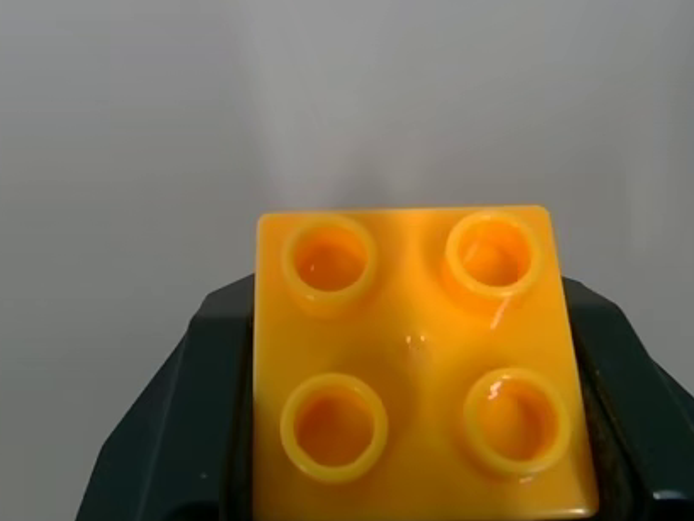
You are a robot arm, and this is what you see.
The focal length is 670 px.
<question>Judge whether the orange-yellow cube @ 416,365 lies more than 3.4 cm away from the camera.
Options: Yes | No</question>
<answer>Yes</answer>
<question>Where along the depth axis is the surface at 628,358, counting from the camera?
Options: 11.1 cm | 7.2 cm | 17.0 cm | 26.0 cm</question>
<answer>7.2 cm</answer>
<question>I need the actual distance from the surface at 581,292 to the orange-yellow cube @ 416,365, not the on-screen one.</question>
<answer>2.7 cm</answer>
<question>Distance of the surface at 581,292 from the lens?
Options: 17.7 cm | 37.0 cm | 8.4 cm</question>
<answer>8.4 cm</answer>
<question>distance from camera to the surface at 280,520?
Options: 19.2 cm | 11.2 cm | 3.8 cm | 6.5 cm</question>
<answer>6.5 cm</answer>
